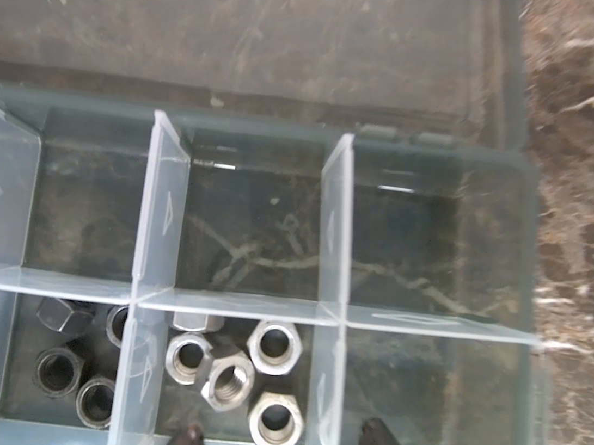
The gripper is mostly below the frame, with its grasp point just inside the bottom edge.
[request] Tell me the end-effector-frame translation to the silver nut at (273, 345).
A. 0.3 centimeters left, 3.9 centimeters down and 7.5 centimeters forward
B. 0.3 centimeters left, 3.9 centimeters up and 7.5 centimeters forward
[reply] A
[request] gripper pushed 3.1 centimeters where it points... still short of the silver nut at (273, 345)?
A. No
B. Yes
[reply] B
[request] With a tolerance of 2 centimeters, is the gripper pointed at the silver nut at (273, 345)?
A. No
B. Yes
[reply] A
